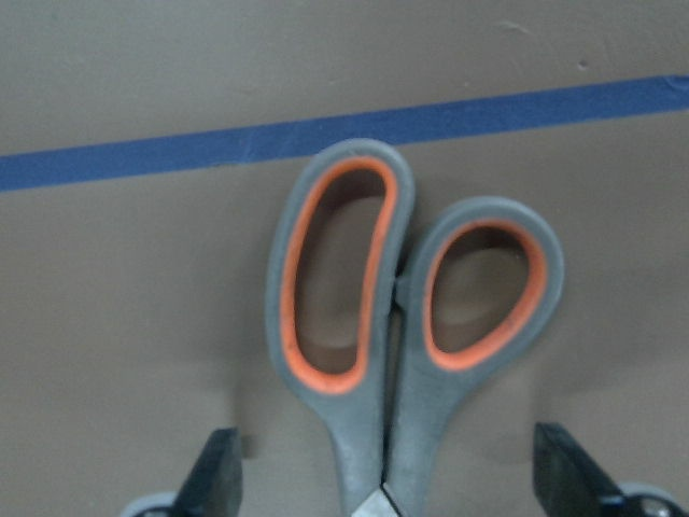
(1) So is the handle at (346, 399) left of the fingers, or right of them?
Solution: Going by the photo, left.
